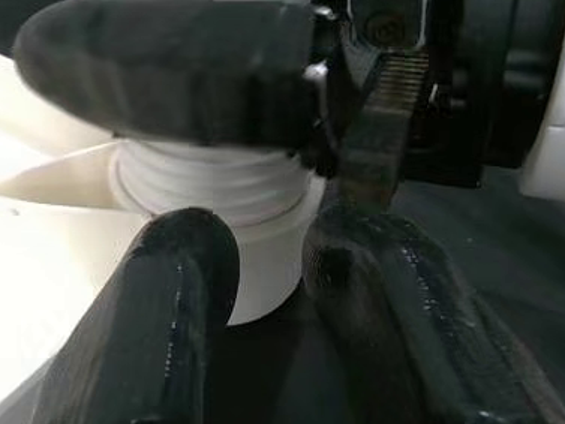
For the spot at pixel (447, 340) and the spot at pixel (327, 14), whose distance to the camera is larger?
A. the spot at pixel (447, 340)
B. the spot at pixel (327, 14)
B. the spot at pixel (327, 14)
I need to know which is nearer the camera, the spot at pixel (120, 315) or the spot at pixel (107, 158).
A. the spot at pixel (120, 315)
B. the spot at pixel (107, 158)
A. the spot at pixel (120, 315)
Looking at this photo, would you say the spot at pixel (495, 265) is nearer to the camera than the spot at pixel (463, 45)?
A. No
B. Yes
A. No
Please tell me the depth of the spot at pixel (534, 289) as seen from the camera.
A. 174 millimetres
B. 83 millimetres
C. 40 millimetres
A. 174 millimetres
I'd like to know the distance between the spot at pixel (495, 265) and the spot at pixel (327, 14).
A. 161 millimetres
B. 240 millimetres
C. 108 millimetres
C. 108 millimetres
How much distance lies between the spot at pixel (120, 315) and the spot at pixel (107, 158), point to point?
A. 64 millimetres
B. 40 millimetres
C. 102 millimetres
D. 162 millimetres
C. 102 millimetres
